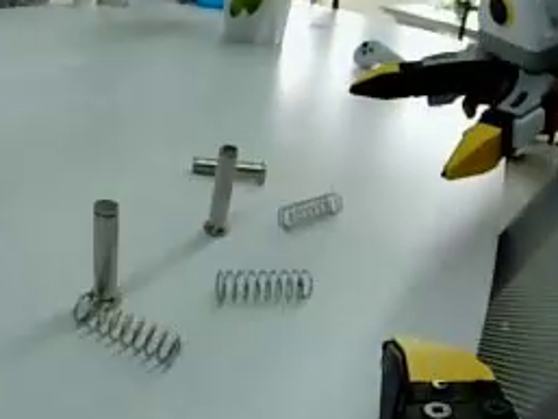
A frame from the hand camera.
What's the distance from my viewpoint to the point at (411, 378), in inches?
Roughly 3.8 inches from the viewpoint.
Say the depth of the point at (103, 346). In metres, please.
0.199 metres, roughly.
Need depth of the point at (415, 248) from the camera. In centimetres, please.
It's roughly 32.7 centimetres from the lens.
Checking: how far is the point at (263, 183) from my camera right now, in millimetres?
Around 373 millimetres.
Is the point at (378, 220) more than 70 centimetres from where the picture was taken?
no
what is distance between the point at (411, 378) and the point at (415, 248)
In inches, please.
Straight line: 9.5 inches.
